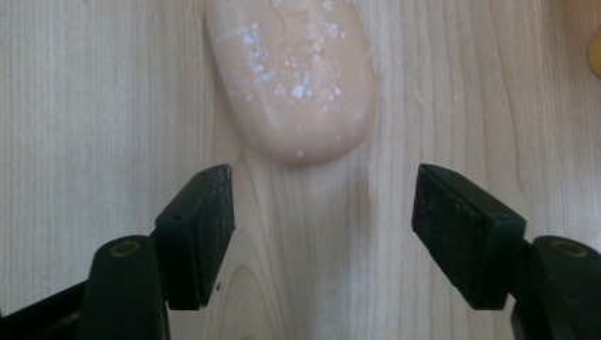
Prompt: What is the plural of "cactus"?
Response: Cacti or cactuses

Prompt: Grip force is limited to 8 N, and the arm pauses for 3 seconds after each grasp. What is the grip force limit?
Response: The grip force limit is 8 N.

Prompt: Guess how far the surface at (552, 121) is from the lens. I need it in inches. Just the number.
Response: 5.6

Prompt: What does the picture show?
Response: Two black gripper fingers are open over a light wood-grain surface, with a smooth tan rounded object with pale specks just ahead of them.

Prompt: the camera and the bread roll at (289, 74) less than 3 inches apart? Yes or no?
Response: no

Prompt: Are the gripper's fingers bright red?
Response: No, the gripper's fingers are black.

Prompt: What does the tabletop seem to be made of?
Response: It seems to be made of wood, or something with a wood-grain finish.

